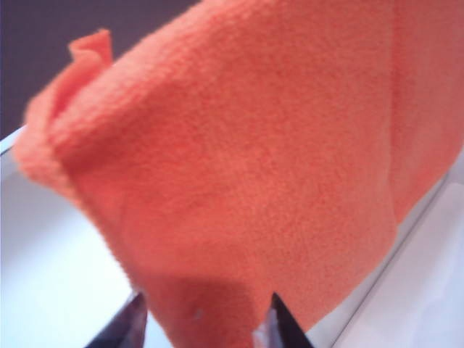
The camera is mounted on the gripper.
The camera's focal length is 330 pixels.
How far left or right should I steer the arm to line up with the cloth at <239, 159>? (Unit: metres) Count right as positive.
0.009
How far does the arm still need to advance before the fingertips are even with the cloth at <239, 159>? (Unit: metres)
0.026
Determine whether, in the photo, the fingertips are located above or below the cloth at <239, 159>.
below
